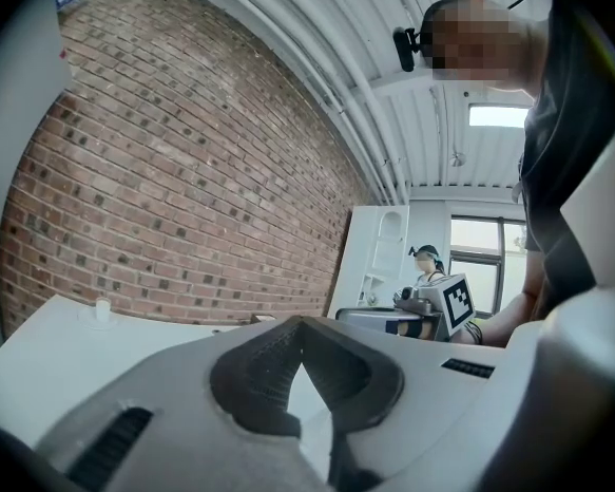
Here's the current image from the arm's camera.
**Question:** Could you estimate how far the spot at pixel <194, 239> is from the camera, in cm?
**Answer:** Roughly 61.8 cm.

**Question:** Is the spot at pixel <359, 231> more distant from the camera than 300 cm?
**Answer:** No.

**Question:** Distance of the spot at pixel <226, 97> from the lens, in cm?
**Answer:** Roughly 58.0 cm.

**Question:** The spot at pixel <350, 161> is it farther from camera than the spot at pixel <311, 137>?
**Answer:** Yes.

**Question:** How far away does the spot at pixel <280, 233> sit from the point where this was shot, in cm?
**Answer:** Roughly 100.5 cm.

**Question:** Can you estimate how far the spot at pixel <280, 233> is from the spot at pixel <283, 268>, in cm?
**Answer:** Roughly 23.9 cm.

